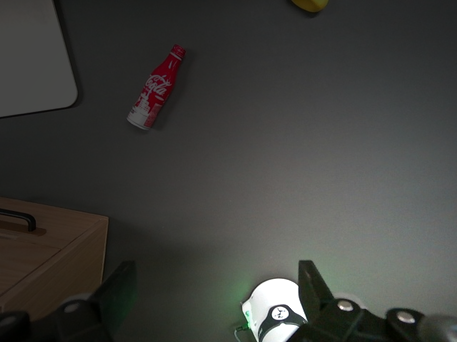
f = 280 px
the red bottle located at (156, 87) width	52 millimeters
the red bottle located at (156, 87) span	190 millimeters
